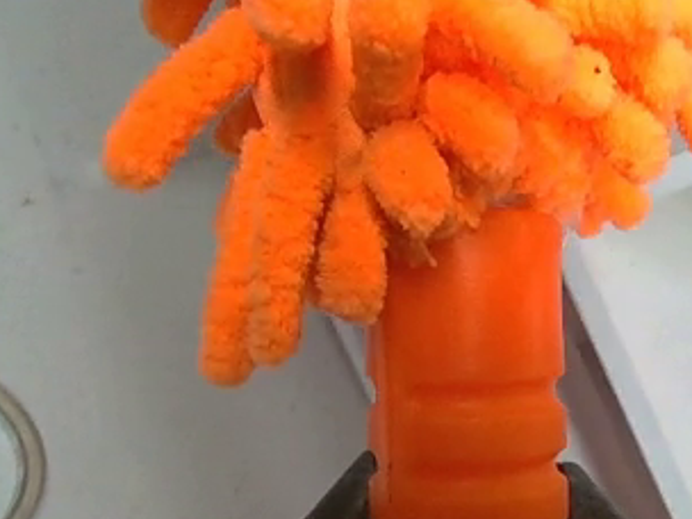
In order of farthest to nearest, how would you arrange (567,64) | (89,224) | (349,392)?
(349,392) > (89,224) > (567,64)

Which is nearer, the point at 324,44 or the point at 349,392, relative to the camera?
the point at 324,44

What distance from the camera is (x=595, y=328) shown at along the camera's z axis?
310 mm

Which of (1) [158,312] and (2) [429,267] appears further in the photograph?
(1) [158,312]

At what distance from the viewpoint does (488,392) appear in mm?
104

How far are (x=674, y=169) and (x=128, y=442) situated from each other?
0.299 metres

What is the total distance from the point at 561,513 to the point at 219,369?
4.4 centimetres

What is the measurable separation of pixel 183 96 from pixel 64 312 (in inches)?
15.03

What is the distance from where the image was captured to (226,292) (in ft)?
0.338

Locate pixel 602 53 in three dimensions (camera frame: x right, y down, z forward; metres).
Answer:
(0.028, -0.023, 0.099)

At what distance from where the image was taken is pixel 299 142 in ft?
0.322

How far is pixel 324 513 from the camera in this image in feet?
0.366

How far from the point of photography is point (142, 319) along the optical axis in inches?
19.05

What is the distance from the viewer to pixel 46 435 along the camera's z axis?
1.418 ft

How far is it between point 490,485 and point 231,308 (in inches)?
1.41

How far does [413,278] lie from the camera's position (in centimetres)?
10.5

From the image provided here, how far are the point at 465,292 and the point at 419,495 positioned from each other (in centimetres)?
2.4

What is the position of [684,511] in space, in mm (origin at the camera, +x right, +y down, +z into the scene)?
(120, 89, 300)

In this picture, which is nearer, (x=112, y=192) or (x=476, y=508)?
(x=476, y=508)

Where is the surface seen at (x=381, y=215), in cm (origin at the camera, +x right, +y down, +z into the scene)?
(0.4, -0.5, 10.0)

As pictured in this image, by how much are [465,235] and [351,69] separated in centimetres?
2.2

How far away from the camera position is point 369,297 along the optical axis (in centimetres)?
9.9

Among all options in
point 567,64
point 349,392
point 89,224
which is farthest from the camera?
point 349,392
